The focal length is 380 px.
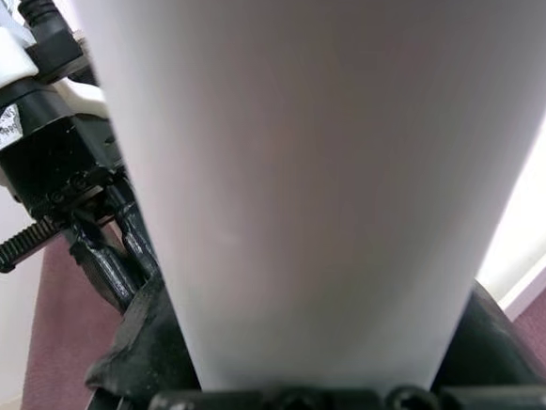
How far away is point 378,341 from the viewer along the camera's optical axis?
2.54 inches

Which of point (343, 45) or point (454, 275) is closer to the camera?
point (343, 45)

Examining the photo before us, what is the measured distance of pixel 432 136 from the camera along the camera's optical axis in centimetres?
4.6

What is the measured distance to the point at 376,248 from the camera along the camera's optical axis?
0.178 ft

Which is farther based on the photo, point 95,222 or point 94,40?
point 95,222

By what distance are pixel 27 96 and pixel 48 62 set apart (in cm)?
1.3

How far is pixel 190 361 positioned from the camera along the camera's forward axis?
2.55 inches

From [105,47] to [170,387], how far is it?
53 millimetres

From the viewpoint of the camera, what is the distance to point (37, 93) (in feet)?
0.340

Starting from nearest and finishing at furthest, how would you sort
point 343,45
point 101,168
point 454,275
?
1. point 343,45
2. point 454,275
3. point 101,168

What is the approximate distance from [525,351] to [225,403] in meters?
0.053

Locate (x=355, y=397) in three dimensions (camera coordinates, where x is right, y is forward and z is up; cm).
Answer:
(1.2, 5.7, -2.8)

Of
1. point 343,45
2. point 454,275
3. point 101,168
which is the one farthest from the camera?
point 101,168

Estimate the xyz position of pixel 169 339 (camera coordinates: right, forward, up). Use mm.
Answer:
(-18, 64, -23)

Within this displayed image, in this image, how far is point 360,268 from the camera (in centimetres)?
5.6

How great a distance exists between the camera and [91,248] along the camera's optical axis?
0.408ft

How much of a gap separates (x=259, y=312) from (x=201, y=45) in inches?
1.60

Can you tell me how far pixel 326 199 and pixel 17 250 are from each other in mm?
141

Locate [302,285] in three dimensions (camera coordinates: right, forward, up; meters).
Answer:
(0.004, 0.058, -0.012)

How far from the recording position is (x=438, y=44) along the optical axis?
4.1 centimetres

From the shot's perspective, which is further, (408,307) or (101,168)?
(101,168)

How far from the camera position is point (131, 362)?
6.2 centimetres
